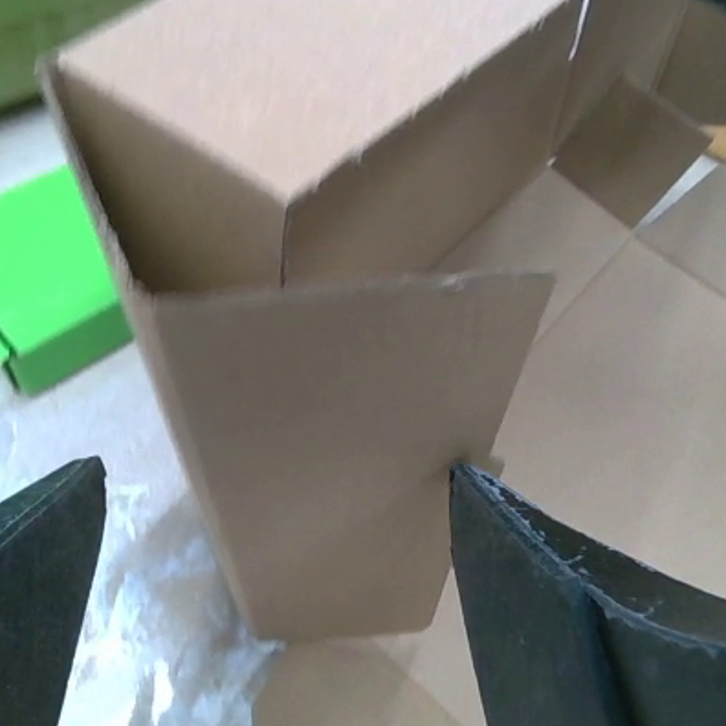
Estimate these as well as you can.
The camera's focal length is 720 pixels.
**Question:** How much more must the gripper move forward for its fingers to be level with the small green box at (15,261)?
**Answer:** Around 145 millimetres to go.

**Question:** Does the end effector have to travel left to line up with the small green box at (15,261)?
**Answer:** yep

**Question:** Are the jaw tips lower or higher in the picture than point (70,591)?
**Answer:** The jaw tips are higher in the picture.

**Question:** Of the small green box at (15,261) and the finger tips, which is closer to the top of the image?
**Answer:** The small green box at (15,261) is closer to the top edge than the finger tips.

